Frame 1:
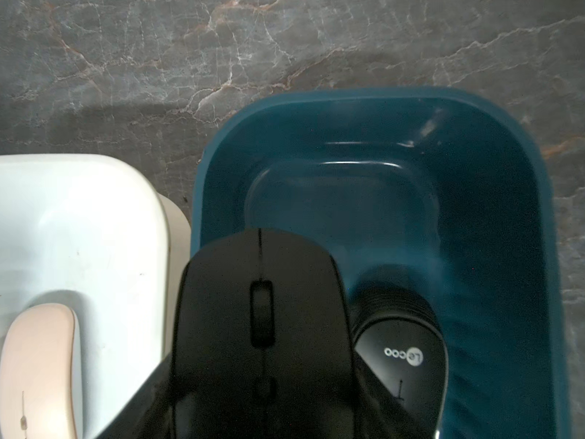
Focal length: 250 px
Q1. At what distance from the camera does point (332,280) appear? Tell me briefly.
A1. The camera is separated from point (332,280) by 90 millimetres.

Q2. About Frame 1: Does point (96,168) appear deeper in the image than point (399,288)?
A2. No

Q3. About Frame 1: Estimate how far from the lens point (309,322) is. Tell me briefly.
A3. Point (309,322) lies at roughly 82 millimetres from the camera.

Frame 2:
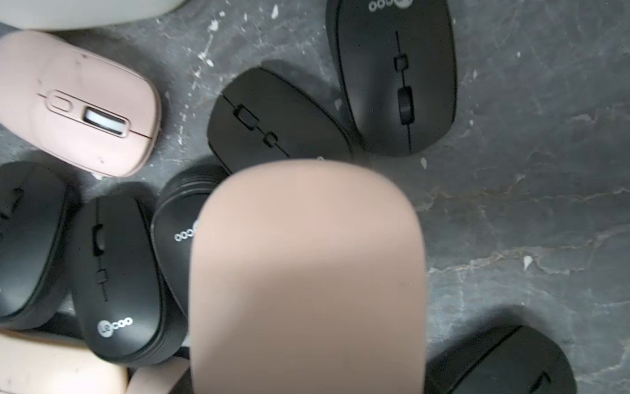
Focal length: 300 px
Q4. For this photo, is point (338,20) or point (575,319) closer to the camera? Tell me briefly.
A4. Out of point (338,20) and point (575,319), closest to the camera is point (338,20).

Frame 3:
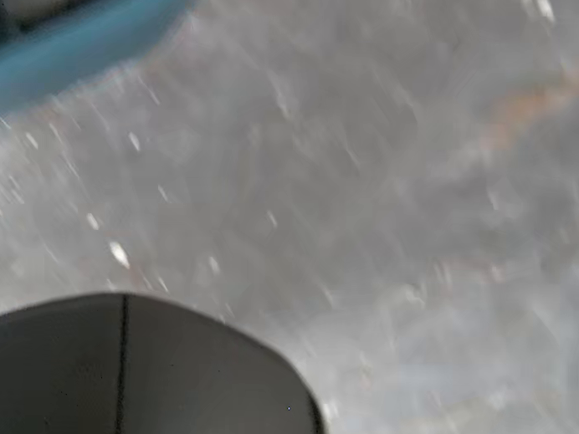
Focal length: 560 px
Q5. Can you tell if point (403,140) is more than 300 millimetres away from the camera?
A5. No

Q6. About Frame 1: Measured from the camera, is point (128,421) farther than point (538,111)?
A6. No

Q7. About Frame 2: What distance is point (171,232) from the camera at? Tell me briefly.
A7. Point (171,232) lies at roughly 158 millimetres from the camera.

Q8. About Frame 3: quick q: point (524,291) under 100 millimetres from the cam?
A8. No

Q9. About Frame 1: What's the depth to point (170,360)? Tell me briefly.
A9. Point (170,360) sits 71 millimetres from the camera.

